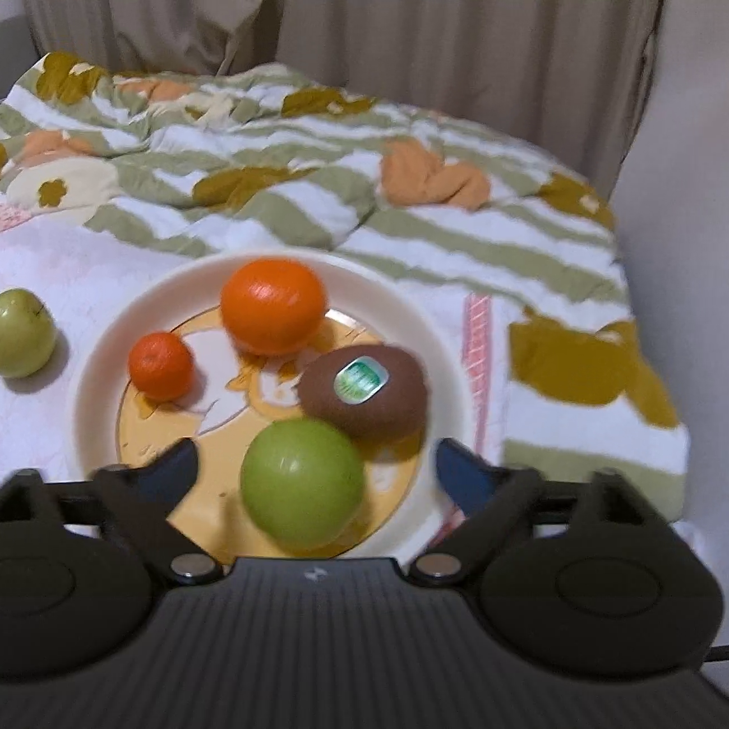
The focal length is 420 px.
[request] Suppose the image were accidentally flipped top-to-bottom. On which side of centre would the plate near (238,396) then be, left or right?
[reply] left
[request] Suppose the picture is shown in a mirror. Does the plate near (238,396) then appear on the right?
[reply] yes
